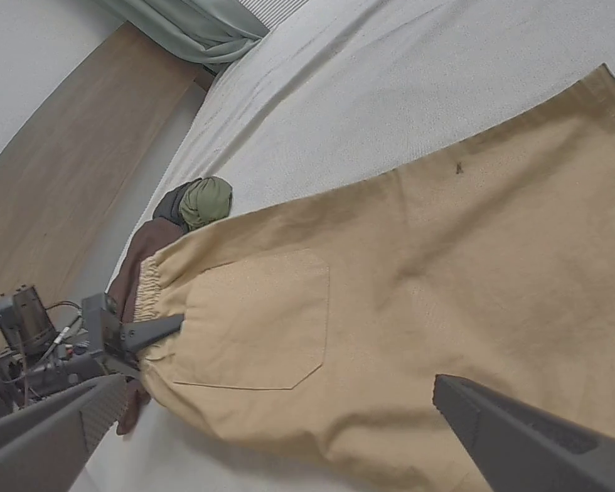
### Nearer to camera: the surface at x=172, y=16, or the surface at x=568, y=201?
The surface at x=568, y=201.

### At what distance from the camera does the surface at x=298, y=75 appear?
590 mm.

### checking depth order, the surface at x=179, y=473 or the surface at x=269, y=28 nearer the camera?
The surface at x=179, y=473.

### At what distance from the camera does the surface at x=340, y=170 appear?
368 mm.

